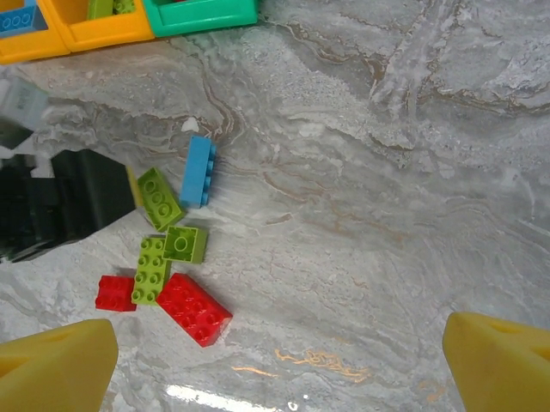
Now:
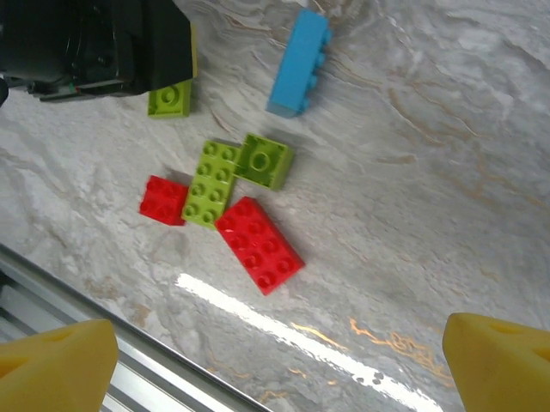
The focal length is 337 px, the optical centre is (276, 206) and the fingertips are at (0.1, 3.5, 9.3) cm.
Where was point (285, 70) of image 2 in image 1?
[187, 177]
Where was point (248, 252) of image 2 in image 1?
[184, 315]
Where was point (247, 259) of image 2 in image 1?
[183, 321]
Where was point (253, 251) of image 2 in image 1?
[188, 314]
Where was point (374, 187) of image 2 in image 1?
[268, 243]
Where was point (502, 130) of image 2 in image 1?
[340, 182]
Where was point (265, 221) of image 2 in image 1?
[195, 288]
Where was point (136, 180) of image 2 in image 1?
[92, 284]
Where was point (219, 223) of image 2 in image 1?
[159, 298]
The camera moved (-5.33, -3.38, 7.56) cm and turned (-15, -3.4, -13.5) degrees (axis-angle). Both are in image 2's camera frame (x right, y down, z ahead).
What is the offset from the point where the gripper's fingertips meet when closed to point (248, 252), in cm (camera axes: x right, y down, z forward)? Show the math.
Match in image 1: (184, 315)
Lens distortion: small
Corrected for the turn = (184, 315) rotated by (15, 3.4, 13.5) degrees = (197, 203)
Disparity in x = 197 - 248 = -51 px
Pixels from centre = 197 - 276 = -79 px
Depth = (focal length * move right - pixels from centre * move ahead) / disparity = (337 * (-5.33) - (-79) * 7.56) / (-51) = (-1796.21 - (-597.24)) / (-51) = -1198.97 / (-51) = 23.5 cm
Right of the camera = (x - centre x) * depth / focal length = (248 - 276) * 23.5 / 337 = -2.0 cm
Down from the camera = (y - centre y) * depth / focal length = (252 - 206) * 23.5 / 337 = 3.2 cm
From the fingertips = (right, down, depth) - fingertips = (-2.0, 3.2, 23.5) - (0.1, 3.5, 9.3) = (-2.1, -0.3, 14.2) cm
Would closing now pinch that exact spot? no
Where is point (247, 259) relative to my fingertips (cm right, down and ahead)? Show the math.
Match in image 1: (183, 321)
Lens distortion: small
Corrected for the turn = (183, 321) rotated by (15, 3.4, 13.5) degrees = (195, 208)
Disparity in x = 195 - 247 = -52 px
Pixels from centre = 195 - 276 = -81 px
Depth = (focal length * move right - pixels from centre * move ahead) / disparity = (337 * (-5.33) - (-81) * 7.56) / (-52) = (-1796.21 - (-612.36)) / (-52) = -1183.85 / (-52) = 22.8 cm
Right of the camera = (x - centre x) * depth / focal length = (247 - 276) * 22.8 / 337 = -2.0 cm
Down from the camera = (y - centre y) * depth / focal length = (259 - 206) * 22.8 / 337 = 3.6 cm
From the fingertips = (right, down, depth) - fingertips = (-2.0, 3.6, 22.8) - (0.1, 3.5, 9.3) = (-2.1, 0.1, 13.5) cm
Would closing now pinch that exact spot? no
